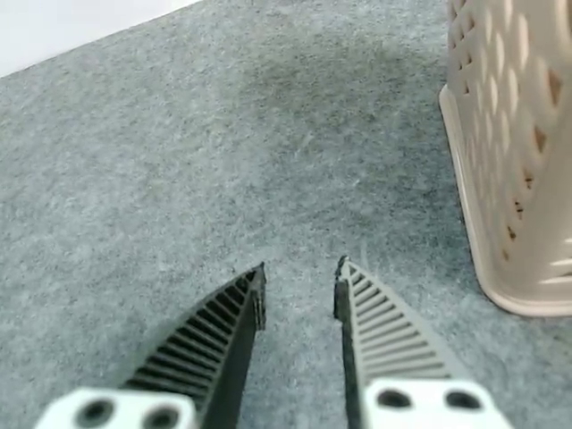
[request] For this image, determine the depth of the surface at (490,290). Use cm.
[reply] 16.8 cm
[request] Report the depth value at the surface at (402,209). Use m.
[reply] 0.204 m
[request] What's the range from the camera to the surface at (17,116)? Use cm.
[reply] 37.5 cm
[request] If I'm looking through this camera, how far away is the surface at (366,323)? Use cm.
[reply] 10.2 cm
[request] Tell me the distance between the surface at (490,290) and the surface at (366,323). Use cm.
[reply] 9.3 cm
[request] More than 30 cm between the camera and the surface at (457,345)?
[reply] No
